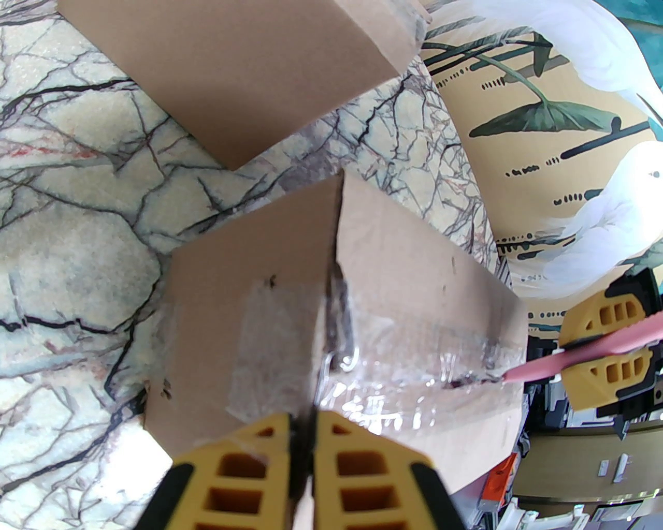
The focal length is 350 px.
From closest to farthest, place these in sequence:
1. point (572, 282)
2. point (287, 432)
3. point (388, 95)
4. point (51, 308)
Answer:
point (287, 432) → point (51, 308) → point (388, 95) → point (572, 282)

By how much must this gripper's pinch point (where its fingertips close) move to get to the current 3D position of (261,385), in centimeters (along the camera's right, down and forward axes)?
(-0.8, -0.2, 1.6)

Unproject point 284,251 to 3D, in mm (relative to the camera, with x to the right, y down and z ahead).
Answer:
(-6, -1, 121)

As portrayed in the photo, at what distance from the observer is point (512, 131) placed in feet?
1.86

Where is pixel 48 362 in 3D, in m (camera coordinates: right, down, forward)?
(-0.159, 0.068, 0.163)

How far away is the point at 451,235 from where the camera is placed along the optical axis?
50.6 cm

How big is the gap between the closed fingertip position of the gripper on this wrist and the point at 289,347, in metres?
0.02

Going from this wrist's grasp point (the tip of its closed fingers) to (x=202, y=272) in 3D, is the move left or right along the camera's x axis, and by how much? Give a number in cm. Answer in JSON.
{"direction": "left", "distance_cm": 4.6}

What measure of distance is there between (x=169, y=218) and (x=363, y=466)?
210 mm

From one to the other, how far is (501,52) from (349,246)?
2.208 ft

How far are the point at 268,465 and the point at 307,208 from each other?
0.08 metres

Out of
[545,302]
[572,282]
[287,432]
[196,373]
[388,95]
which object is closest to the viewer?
[287,432]

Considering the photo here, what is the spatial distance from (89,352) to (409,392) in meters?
0.19

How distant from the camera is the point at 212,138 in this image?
241 millimetres

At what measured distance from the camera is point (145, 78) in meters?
0.21

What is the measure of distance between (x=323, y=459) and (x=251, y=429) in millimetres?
21

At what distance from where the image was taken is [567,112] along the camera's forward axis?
46.1 cm

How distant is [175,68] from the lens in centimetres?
19.3

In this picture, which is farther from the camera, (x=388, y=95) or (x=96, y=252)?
(x=388, y=95)

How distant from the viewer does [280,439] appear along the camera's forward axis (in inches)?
2.85

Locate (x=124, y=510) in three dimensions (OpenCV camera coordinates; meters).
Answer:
(-0.129, 0.188, 0.169)

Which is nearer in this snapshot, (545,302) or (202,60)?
(202,60)

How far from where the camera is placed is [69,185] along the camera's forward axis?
0.19 m

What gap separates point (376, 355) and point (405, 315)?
0.84 inches

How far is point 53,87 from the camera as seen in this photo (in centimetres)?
17.7

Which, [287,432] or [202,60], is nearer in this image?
[287,432]

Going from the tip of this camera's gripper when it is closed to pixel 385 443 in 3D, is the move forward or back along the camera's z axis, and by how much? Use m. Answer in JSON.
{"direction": "back", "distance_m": 0.023}
